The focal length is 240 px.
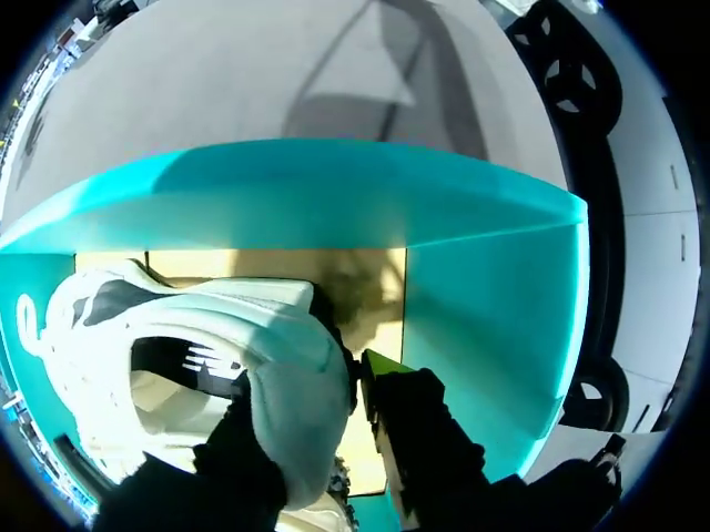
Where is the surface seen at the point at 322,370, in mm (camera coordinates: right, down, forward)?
(-9, 39, 80)

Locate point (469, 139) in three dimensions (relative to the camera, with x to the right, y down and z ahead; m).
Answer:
(0.121, -0.124, 0.184)

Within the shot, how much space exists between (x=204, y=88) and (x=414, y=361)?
1.003ft

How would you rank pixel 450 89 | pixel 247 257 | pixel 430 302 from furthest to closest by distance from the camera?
pixel 450 89
pixel 247 257
pixel 430 302

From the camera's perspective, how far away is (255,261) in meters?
0.157

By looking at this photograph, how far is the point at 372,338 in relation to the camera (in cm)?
17.0

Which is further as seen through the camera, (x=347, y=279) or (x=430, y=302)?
(x=347, y=279)

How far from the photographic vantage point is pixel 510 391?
0.196ft

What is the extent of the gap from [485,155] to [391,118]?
0.103 m

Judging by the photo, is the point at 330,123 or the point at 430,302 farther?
the point at 330,123

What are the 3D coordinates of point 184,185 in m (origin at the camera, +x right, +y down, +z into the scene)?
(-0.024, -0.012, 0.028)

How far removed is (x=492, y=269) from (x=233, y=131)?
8.02 inches

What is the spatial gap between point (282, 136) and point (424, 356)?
0.625 ft

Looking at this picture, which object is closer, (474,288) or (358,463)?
(474,288)

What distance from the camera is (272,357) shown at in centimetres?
7.1

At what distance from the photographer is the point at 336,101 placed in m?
0.166

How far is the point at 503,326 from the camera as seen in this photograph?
7.0 centimetres

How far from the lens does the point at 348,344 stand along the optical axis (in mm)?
168

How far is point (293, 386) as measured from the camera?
0.067 meters

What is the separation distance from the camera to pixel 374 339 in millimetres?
170

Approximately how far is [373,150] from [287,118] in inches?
6.96

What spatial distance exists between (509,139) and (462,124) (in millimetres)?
72

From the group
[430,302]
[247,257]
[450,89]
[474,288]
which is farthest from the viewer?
[450,89]
